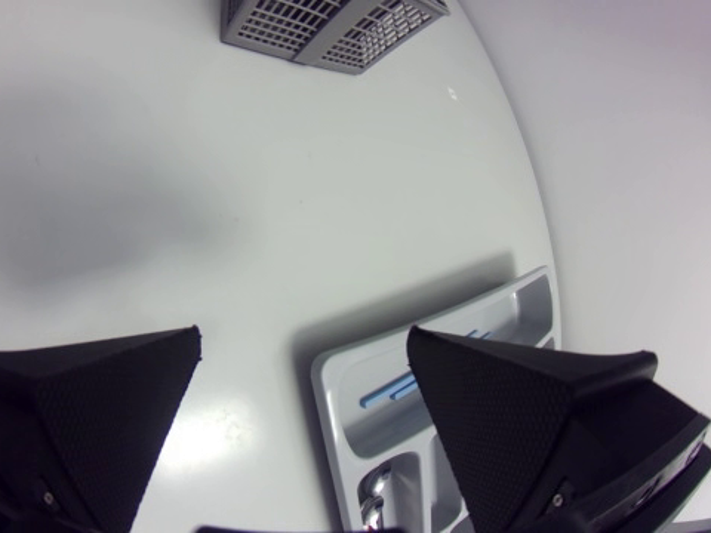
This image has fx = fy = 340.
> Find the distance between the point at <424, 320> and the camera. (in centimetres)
25
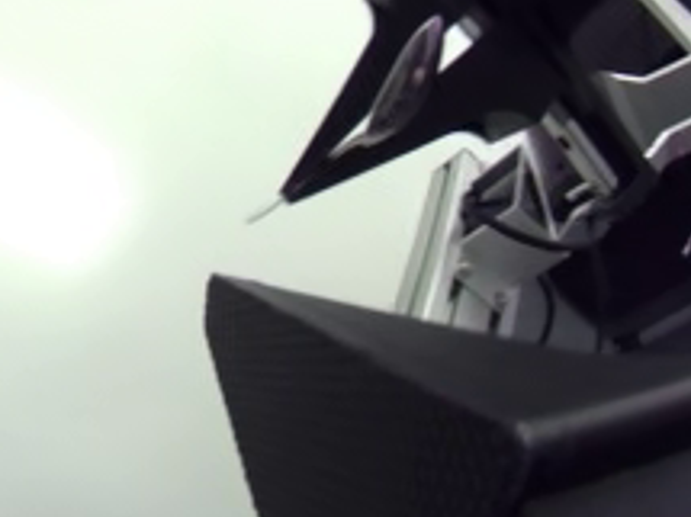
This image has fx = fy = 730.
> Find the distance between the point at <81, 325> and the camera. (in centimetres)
35
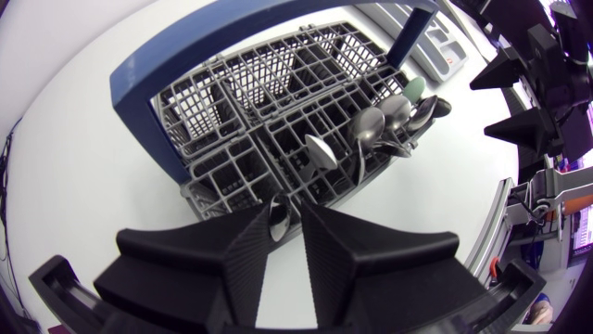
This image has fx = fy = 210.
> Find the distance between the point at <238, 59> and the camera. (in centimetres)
16
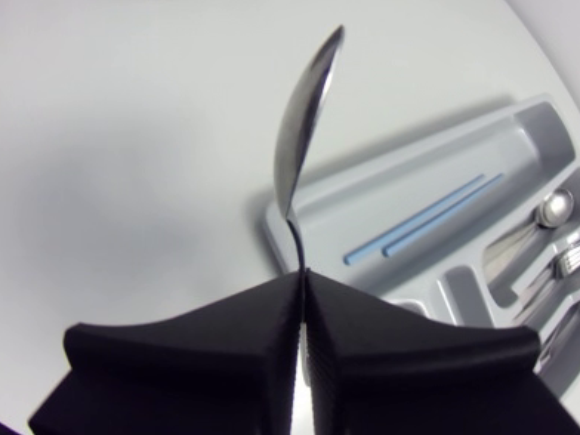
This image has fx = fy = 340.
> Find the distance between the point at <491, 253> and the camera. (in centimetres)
27
